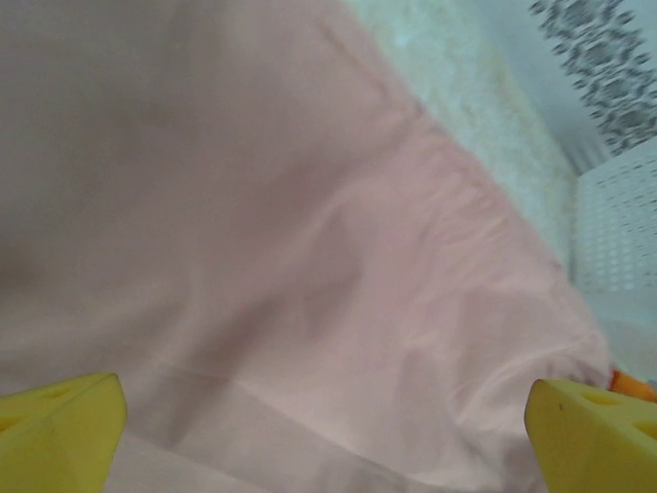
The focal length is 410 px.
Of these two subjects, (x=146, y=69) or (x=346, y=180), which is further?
(x=346, y=180)

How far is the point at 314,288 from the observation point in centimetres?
21.7

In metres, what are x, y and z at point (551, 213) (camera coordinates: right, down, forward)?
(0.266, -0.043, 0.463)

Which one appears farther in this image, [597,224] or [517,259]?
[597,224]

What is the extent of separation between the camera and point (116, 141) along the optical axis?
160mm

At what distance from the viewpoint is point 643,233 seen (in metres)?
0.415

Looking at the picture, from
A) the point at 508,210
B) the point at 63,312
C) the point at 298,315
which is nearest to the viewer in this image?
the point at 63,312

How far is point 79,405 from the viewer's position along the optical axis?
0.259ft

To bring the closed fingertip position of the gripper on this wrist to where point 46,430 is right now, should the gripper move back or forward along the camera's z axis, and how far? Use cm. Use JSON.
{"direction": "back", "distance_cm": 2.4}

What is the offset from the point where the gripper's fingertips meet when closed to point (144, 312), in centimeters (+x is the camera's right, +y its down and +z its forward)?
(-7.1, -0.9, 6.5)

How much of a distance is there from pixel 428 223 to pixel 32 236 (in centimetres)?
22.2

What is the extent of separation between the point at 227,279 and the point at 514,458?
0.863ft

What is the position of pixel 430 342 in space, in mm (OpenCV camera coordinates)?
(75, 64, 279)

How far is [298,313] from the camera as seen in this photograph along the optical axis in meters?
0.208

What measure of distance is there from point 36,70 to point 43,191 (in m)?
0.045

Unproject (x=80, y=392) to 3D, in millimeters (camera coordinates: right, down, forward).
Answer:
(-48, 29, 80)

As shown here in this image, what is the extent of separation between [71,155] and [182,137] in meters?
0.046

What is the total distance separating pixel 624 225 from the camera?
438mm

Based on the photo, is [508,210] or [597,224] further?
[597,224]

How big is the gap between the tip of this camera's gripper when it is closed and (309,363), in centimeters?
11.7

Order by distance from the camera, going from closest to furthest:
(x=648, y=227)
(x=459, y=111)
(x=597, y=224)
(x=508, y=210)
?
(x=508, y=210) < (x=459, y=111) < (x=648, y=227) < (x=597, y=224)

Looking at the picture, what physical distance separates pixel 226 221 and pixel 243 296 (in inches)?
1.41

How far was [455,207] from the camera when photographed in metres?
0.279

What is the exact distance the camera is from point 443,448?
266 mm

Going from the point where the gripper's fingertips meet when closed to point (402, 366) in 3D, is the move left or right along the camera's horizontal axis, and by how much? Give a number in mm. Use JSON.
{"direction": "right", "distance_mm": 51}

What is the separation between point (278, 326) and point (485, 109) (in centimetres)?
30.8

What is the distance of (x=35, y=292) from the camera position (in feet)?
0.447
